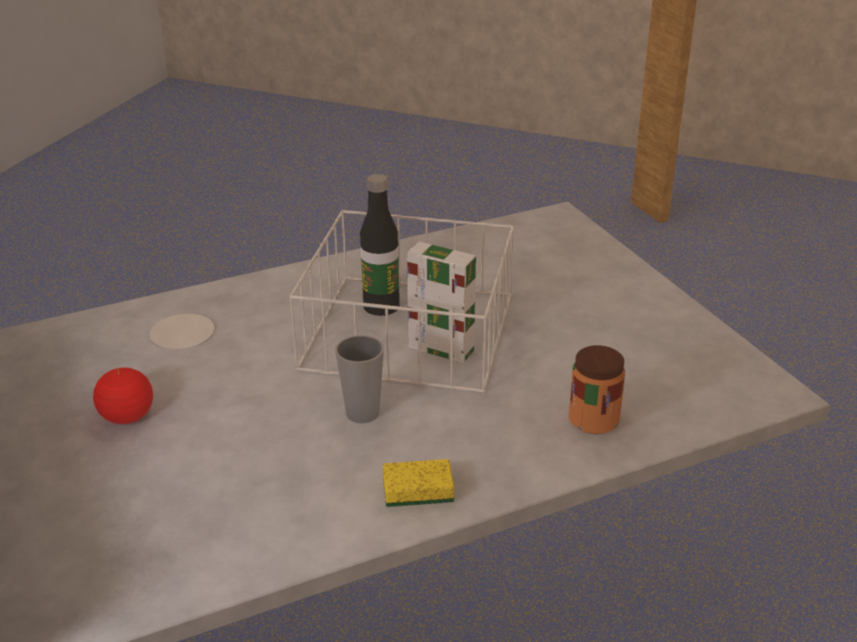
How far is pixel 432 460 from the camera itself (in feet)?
4.57

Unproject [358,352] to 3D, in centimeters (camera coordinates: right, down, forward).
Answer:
(-9.8, 4.4, 149.8)

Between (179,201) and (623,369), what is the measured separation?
9.477ft

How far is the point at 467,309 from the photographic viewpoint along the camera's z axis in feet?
5.19

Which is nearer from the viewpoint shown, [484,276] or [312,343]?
[312,343]

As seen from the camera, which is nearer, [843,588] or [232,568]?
[232,568]

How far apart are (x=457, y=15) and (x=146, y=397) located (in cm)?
328.7

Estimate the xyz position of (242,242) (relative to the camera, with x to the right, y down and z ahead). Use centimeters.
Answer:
(-65.4, -27.5, 375.4)

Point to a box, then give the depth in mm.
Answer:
(444, 292), 1571 mm

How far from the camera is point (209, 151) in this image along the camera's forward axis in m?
4.42

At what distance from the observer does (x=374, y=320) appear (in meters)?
1.73

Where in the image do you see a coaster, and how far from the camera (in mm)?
[182, 332], 1693 mm

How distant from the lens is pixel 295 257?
3.66 m

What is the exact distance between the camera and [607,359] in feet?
4.73

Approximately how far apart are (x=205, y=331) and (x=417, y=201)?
2.39 meters

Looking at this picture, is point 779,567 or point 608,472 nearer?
point 608,472

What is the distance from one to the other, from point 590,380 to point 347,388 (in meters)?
0.33

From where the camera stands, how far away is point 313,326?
5.490ft

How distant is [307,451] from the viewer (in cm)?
145.1
